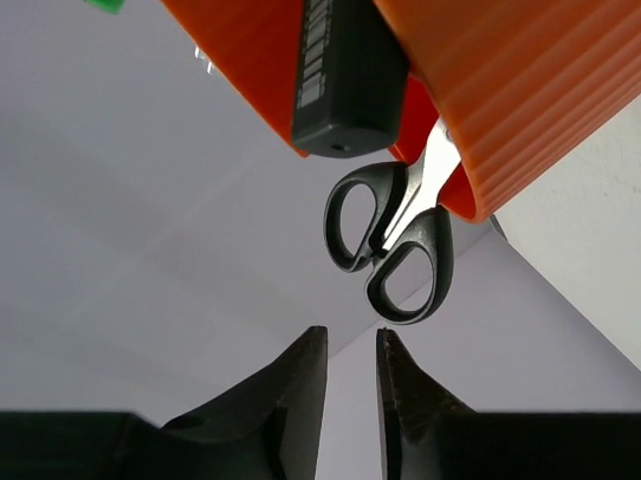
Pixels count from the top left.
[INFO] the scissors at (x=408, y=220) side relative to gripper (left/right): Right.
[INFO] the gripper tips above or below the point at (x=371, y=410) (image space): Above.
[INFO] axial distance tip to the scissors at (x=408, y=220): 1.6 in.
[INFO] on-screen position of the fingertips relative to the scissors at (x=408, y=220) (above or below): Below.
